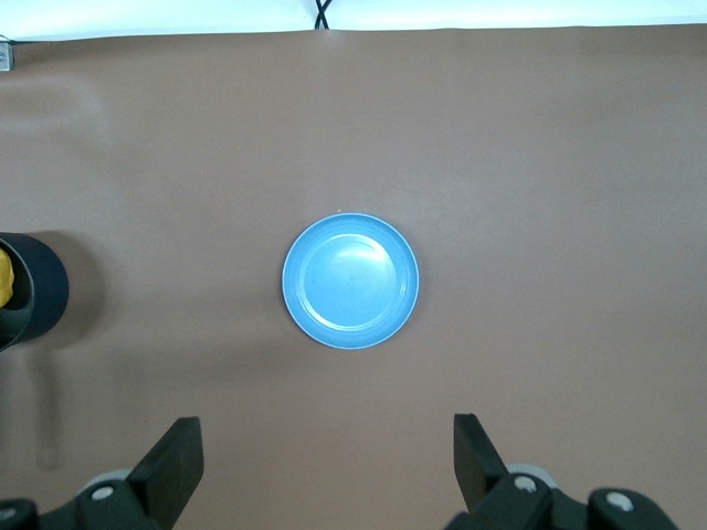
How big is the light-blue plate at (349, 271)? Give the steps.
True size ~ 19.6 cm
Edge pixels: (350, 213), (350, 348)
Size in the image = 348 - 213 = 135 px
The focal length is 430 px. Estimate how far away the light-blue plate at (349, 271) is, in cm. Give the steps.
Distance from the camera = focal length * true size / size in the image = 430 * 19.6 / 135 = 62.4 cm
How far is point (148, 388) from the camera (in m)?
0.64
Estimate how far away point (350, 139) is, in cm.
63.2
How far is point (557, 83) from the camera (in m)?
0.64
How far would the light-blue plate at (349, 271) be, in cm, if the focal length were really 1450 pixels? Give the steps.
Distance from the camera = focal length * true size / size in the image = 1450 * 19.6 / 135 = 210.5 cm
